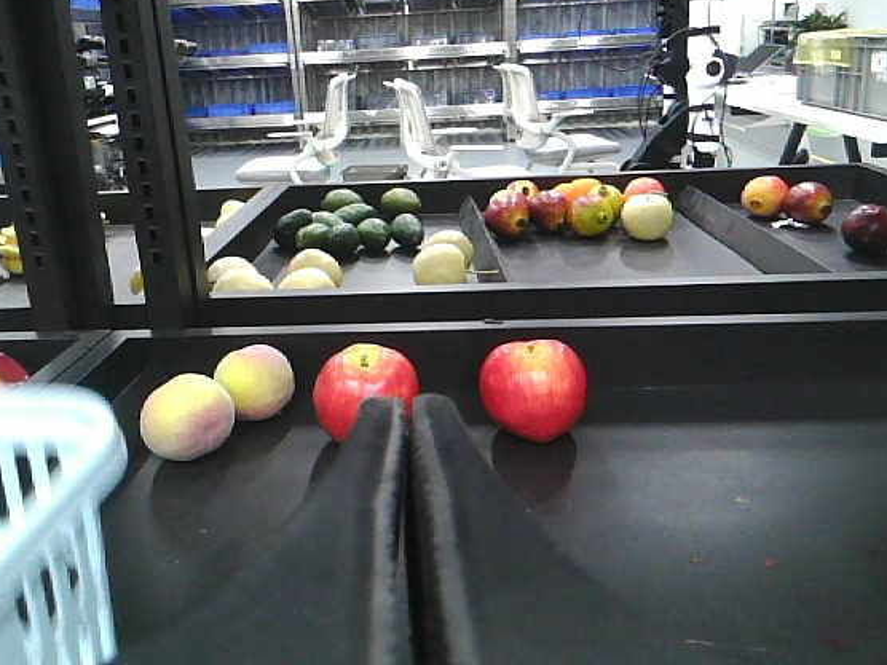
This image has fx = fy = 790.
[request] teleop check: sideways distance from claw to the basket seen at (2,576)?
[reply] Left 5.5 inches
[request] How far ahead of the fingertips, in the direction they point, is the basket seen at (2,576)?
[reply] Approximately 4.9 inches
